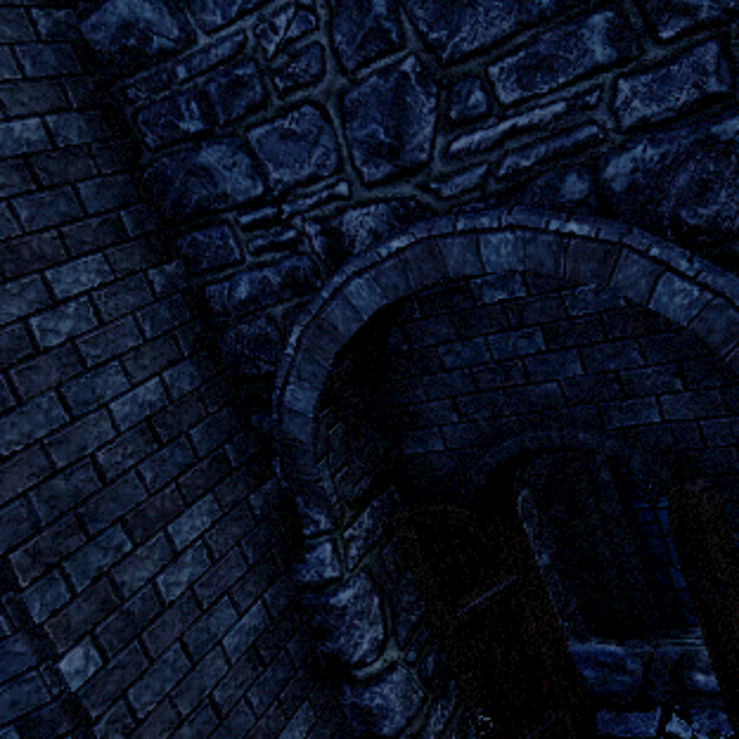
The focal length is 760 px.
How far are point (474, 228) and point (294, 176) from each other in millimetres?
1102

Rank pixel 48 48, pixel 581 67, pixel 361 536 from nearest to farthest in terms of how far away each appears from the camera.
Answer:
1. pixel 581 67
2. pixel 48 48
3. pixel 361 536

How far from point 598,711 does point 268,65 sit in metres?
5.59

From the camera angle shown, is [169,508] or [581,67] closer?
[581,67]

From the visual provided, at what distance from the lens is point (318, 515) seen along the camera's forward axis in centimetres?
497

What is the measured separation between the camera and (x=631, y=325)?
4.16 meters

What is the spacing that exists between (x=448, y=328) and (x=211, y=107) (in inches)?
74.4

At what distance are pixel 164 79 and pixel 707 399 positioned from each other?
353 centimetres

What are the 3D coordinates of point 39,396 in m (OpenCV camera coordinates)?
(-1.54, 0.10, 4.06)

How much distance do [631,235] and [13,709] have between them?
3.52 m

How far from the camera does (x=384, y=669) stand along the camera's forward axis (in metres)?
5.22

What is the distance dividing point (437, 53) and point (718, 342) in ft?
6.11

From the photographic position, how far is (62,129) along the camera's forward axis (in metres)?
4.31

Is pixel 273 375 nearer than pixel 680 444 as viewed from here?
No

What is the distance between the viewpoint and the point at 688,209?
3088 millimetres

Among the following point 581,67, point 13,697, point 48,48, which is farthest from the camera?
point 48,48

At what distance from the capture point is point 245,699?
15.7 ft

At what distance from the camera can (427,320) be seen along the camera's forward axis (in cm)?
488

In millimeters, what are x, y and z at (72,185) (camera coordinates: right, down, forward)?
(-1539, -1010, 4318)

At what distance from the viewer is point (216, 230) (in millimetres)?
4569

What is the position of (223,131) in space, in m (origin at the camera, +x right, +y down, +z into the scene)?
(-0.77, -1.32, 4.24)

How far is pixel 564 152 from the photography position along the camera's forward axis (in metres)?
3.28
